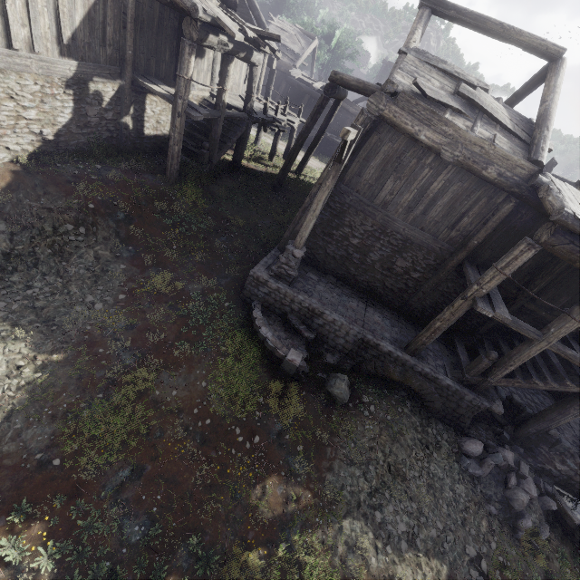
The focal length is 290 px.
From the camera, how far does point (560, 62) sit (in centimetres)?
948

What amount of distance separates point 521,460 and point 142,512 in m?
10.6

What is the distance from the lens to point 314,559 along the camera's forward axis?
19.9 ft

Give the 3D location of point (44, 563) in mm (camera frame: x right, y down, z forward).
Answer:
(-3933, 4383, 4652)

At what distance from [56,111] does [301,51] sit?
1073 inches

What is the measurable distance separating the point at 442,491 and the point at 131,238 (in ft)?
38.9

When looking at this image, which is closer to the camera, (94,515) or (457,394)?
(94,515)

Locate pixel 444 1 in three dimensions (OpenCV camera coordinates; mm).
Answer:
(5286, -9875, 9922)

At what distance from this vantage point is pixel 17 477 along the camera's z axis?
5.20m

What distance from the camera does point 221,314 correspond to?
909 cm

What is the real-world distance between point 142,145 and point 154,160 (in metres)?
0.95

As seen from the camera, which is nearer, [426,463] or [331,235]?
[426,463]

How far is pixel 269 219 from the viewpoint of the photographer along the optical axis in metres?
13.3

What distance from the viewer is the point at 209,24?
29.5 feet

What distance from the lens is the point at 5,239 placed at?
7465 millimetres

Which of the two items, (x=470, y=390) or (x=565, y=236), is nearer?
(x=565, y=236)

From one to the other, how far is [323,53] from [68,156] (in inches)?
1479

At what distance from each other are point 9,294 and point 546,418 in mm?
15439

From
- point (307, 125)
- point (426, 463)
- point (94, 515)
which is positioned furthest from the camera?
point (307, 125)

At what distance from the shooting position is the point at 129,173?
10000 millimetres

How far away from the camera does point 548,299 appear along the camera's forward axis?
9461mm

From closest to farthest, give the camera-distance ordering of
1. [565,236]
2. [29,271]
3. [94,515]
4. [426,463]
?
1. [94,515]
2. [565,236]
3. [29,271]
4. [426,463]

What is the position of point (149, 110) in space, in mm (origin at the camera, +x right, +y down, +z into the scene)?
(-5376, -6862, 11062)
